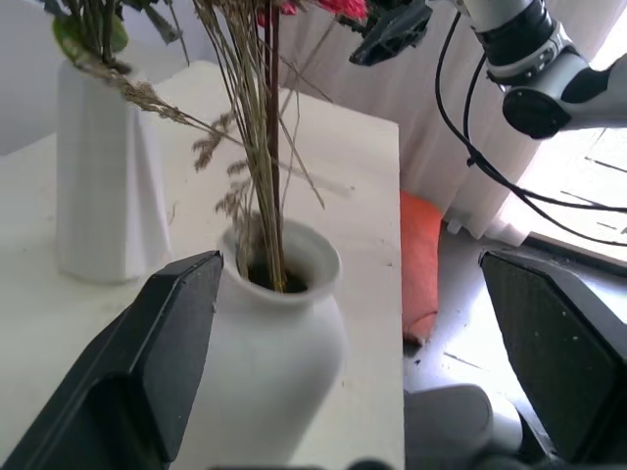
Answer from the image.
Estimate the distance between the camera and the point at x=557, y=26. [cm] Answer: 32.5
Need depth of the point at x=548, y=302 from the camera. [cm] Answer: 7.4
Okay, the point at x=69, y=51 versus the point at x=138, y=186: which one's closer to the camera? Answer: point at x=69, y=51
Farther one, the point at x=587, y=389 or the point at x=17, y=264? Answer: point at x=17, y=264
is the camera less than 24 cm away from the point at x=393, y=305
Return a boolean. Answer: false
